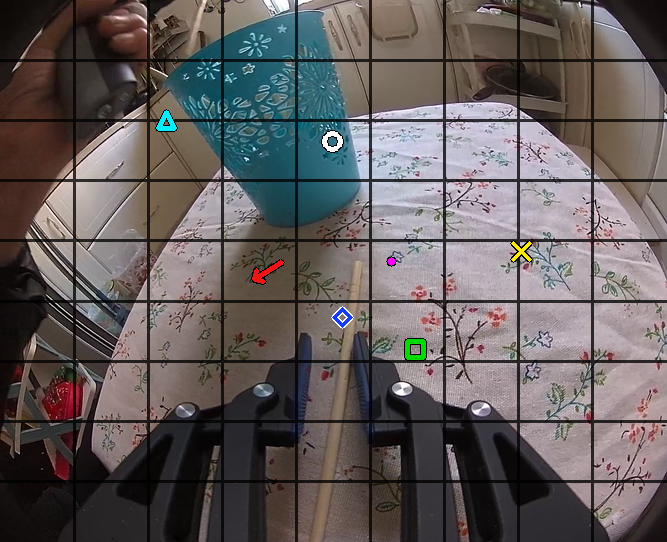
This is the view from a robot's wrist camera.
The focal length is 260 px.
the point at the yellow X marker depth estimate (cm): 12.8
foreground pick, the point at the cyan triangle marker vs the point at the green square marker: point at the green square marker
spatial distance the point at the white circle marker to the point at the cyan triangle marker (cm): 146.7
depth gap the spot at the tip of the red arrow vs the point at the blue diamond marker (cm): 4.4
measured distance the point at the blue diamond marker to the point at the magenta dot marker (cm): 4.7
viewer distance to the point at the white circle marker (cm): 16.5
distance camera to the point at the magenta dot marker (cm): 15.7
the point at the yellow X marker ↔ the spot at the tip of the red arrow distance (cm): 18.7
